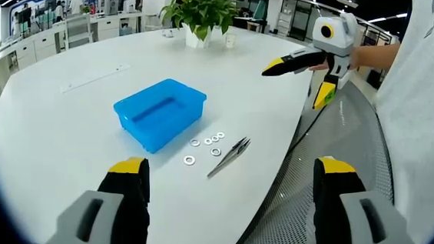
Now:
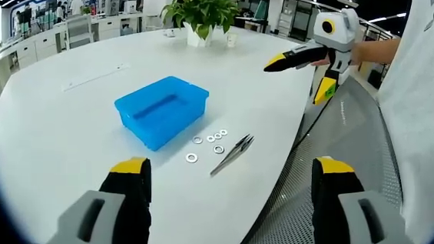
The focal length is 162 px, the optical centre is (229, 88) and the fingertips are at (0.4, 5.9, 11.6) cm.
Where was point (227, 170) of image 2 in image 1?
[223, 172]
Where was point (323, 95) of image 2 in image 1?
[323, 100]
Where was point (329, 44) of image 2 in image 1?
[327, 48]
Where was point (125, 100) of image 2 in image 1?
[124, 103]
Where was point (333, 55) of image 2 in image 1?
[332, 60]
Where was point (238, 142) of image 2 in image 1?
[235, 145]
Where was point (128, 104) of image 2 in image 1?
[127, 107]
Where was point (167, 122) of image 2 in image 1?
[165, 125]
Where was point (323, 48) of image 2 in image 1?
[321, 53]
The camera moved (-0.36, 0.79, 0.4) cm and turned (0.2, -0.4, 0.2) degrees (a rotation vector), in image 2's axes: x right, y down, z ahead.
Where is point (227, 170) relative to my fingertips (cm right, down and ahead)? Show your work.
In image 1: (223, 172)
Lens distortion: small
Corrected for the turn = (223, 172) rotated by (-0.2, 0.4, -0.2) degrees = (224, 173)
Disparity in x = 224 - 227 = -3 px, too small to triangulate
Estimated depth ≈ 23.6 cm
Right of the camera ≈ -0.4 cm
Down from the camera ≈ 13.0 cm
Offset = (right, down, depth) - fingertips = (-0.4, 13.0, 23.6) - (0.4, 5.9, 11.6) = (-0.8, 7.1, 12.0) cm
Would the fingertips close on that exact spot? no
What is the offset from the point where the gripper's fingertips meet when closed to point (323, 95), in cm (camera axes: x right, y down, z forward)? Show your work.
In image 1: (323, 100)
Lens distortion: too large to triangulate
Estimated depth ≈ 22.6 cm
Right of the camera ≈ 14.8 cm
Down from the camera ≈ 1.0 cm
Offset = (right, down, depth) - fingertips = (14.8, 1.0, 22.6) - (0.4, 5.9, 11.6) = (14.4, -4.9, 11.0) cm
Would the fingertips close on that exact spot? no
